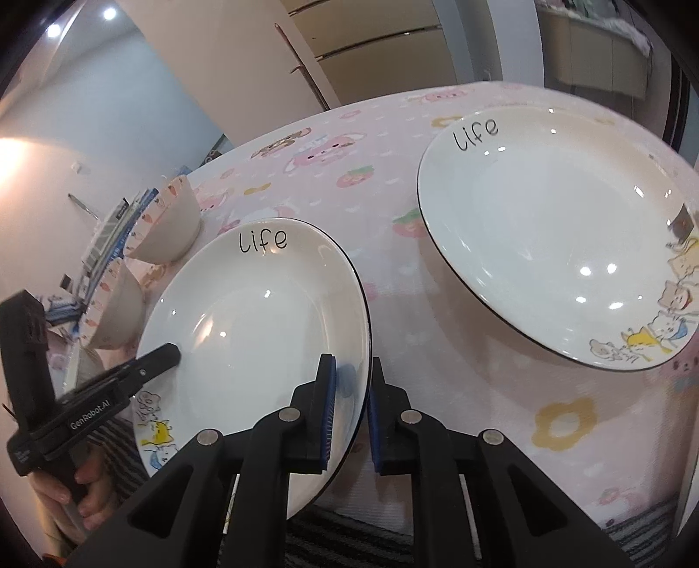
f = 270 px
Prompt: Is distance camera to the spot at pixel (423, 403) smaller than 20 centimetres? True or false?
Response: True.

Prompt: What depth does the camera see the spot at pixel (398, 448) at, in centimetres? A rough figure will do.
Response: 7 centimetres.

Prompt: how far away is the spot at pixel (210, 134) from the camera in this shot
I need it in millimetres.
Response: 2734 millimetres.

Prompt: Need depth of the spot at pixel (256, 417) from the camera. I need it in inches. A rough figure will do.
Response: 5 inches.

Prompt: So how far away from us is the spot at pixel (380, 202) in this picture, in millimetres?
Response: 191 millimetres.

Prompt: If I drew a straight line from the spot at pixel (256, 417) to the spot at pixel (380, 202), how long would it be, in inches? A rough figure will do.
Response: 7 inches.

